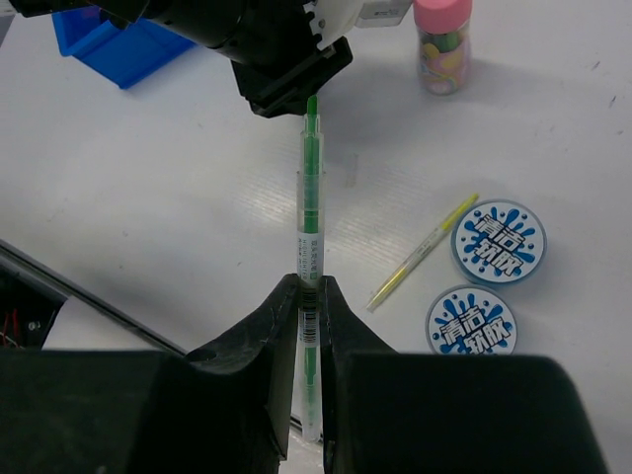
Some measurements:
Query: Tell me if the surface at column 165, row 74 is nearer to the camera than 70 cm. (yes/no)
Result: yes
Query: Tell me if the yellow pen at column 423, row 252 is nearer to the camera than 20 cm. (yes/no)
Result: no
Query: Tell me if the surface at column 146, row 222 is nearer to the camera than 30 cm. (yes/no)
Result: no
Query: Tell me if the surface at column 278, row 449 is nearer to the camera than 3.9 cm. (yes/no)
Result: no
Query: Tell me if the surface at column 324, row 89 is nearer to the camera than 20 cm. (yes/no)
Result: no
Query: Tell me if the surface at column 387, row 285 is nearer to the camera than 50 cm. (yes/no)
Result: yes
